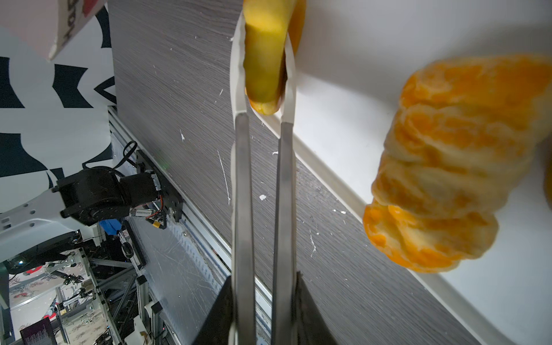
Estimate the distance between the camera and the twisted pastry at column 448, row 164. Give it in centimetres. 9.6
Is the spot at column 226, row 27 more than 10 cm from where the picture was taken? Yes.
Let me know the depth of the spot at column 438, row 264. Give it in centimetres. 10.8
How far back from the lens is the spot at column 166, row 60 in centimetres? 31.7
Distance between the spot at column 226, row 27 and the twisted pastry at column 448, row 164 please
Give it in centimetres. 24.1
i need the depth for the spot at column 302, row 211
Give it in centimetres. 21.3
Estimate how far from the lens the spot at column 99, row 65 is. Give it in centimetres. 50.8
How far does the spot at column 359, row 256 lie from the point of view of this shot in centimetres? 18.3
